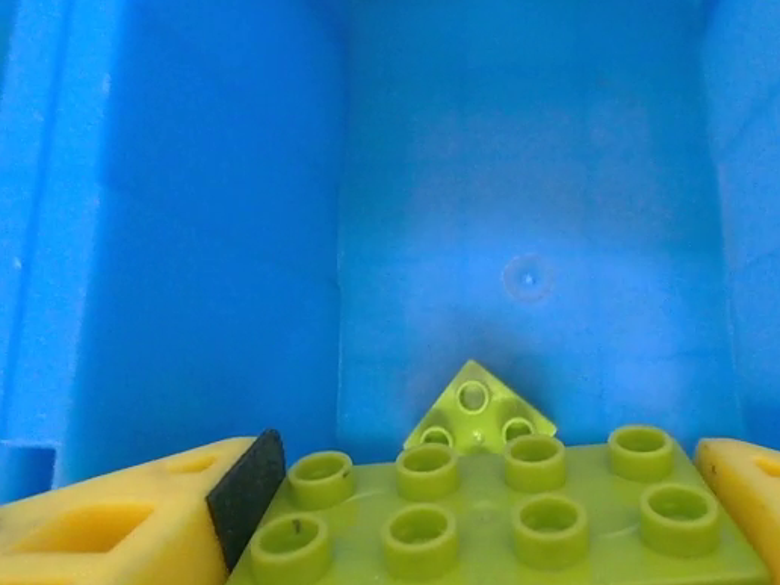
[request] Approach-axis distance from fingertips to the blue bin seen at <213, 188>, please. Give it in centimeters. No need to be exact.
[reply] 5cm
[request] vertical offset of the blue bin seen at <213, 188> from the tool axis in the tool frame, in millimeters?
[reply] up: 27mm
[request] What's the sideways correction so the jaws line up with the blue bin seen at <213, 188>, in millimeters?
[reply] left: 60mm
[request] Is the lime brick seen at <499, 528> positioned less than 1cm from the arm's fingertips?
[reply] nope
